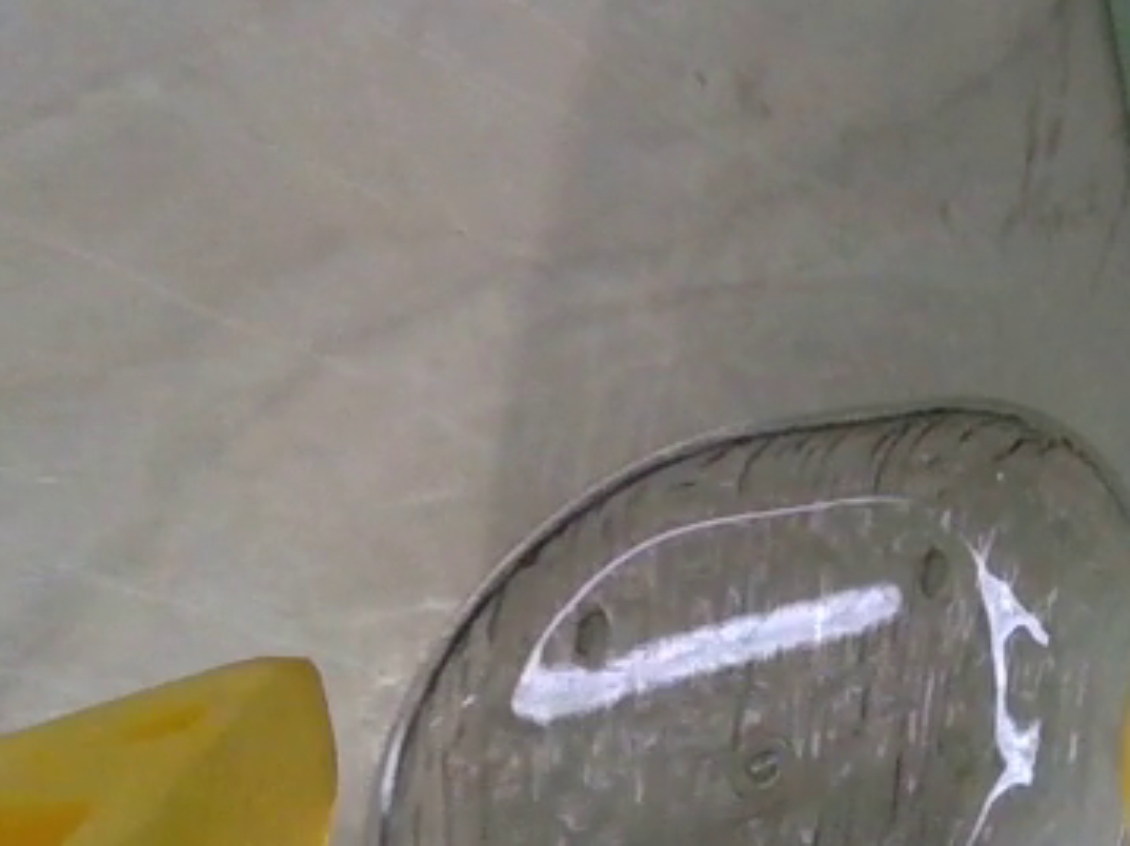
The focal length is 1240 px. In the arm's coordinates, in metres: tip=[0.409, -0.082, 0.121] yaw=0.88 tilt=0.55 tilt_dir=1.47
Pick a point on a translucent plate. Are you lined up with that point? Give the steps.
Translucent plate: pixel (765, 724)
Going straight down, the gripper lands at: (414, 407)
Offset right in the picture ~ 0.058 m
Offset up in the picture ~ -0.066 m
Picture right, in the arm's axes = (cos(yaw), sin(yaw)) = (cos(0.88), sin(0.88)) = (0.637, 0.771)
Picture up, in the arm's axes = (-sin(yaw), cos(yaw)) = (-0.771, 0.637)
Move = offset right * picture right + offset up * picture up = 0.058 * (0.637, 0.771) + (-0.066) * (-0.771, 0.637) = (0.088, 0.003) m
Goal = tip + move = (0.409, -0.082) + (0.088, 0.003) = (0.497, -0.079) m
Length of the move = sqrt(0.088**2 + 0.003**2) = 0.088 m
Lined up (within 0.02 m)? 0.088 >= 0.02, so no
